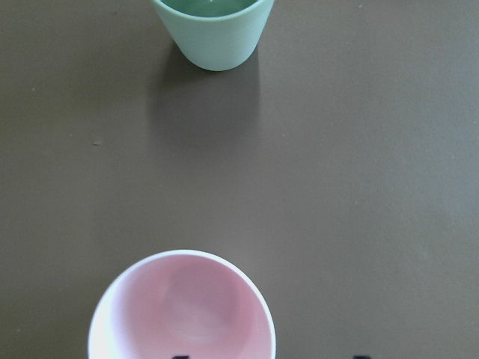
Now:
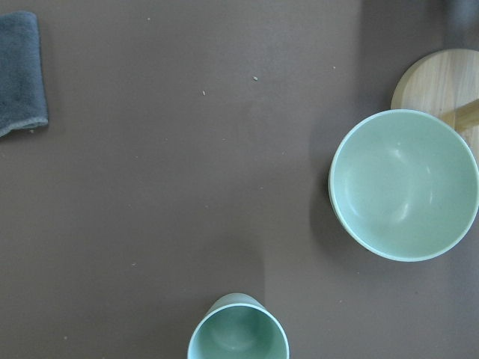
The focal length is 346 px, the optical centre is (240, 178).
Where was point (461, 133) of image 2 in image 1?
out of view
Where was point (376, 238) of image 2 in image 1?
out of view
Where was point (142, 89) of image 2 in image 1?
out of view
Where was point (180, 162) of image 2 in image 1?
out of view
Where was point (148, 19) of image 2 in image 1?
out of view
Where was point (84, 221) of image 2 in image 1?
out of view
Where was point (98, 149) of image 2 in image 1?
out of view
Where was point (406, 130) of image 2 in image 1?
out of view
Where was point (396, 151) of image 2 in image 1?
out of view
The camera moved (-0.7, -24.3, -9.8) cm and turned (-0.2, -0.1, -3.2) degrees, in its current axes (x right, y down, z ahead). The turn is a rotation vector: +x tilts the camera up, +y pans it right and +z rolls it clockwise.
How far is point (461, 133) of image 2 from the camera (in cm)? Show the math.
Same point in image 1: out of view, so can't triangulate
Estimated depth ~ 35.9 cm
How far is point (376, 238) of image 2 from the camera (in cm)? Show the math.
Same point in image 1: out of view, so can't triangulate
Estimated depth ~ 32.7 cm
